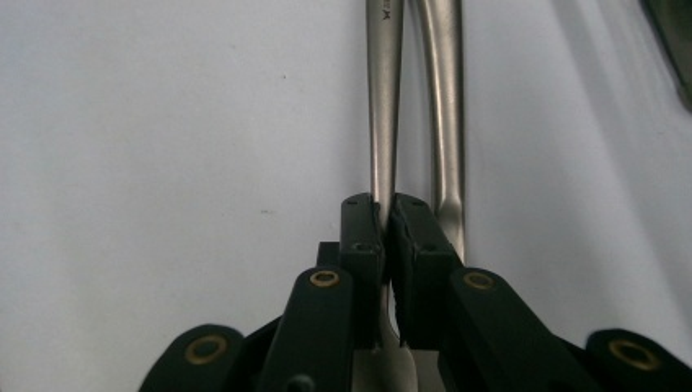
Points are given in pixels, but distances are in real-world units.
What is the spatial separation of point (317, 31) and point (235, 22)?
2.9cm

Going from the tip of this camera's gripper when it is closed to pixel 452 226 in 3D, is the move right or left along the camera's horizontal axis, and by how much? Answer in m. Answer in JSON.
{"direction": "right", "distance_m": 0.023}

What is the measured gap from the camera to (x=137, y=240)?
0.402 feet

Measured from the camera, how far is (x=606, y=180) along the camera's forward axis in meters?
0.125

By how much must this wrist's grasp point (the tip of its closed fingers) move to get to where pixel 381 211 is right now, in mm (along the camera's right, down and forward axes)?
(1, -4, -13)

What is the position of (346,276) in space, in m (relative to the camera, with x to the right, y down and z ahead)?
(0.000, 0.016, 0.073)

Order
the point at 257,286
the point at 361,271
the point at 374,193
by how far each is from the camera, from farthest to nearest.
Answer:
the point at 257,286
the point at 374,193
the point at 361,271

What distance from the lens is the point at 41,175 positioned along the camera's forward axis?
12.3 cm

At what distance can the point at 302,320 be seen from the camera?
0.060 meters

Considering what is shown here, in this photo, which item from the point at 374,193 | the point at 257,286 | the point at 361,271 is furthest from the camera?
the point at 257,286

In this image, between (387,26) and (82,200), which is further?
(82,200)

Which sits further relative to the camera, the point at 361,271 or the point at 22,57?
the point at 22,57

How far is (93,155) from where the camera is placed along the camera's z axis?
124 millimetres

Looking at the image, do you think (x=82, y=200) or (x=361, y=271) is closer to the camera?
(x=361, y=271)

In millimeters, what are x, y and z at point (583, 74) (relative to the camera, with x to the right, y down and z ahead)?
(86, -44, 126)

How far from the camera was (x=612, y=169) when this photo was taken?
12.5 cm

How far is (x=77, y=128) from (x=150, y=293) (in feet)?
0.209

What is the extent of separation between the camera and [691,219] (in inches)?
4.90

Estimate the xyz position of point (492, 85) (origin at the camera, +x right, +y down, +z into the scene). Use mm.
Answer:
(53, -40, 126)

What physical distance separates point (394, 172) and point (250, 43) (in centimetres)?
7.2

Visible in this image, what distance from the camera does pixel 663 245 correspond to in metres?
0.124

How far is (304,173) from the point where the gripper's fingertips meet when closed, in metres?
0.031

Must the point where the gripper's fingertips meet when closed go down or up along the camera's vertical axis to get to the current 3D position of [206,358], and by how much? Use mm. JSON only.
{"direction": "down", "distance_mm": 17}

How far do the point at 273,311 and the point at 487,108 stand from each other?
0.339 feet

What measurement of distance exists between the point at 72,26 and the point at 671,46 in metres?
0.208

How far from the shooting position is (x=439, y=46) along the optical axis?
10.1 cm
